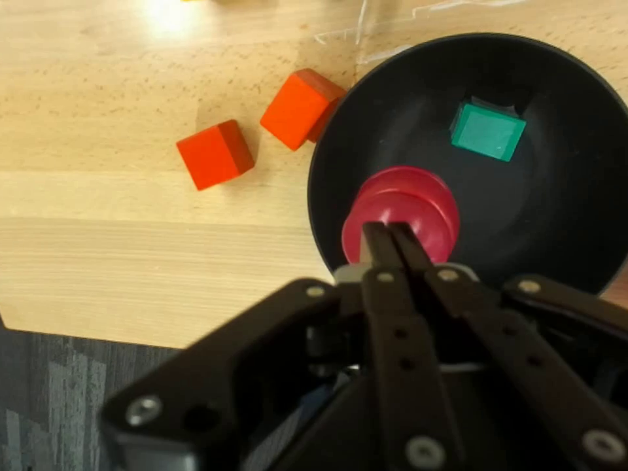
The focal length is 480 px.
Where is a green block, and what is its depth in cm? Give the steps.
Position in the image: (487, 133)
Opposite edges: (454, 121), (517, 142)
Apparent span = sqrt((517 - 454)^2 + (142 - 121)^2) = 66 px
Actual span ≈ 3.6 cm
Distance = focal length * actual span / apparent span = 480 * 3.6 / 66 = 26.2 cm
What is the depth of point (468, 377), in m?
0.092
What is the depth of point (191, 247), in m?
0.397
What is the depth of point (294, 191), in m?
0.353
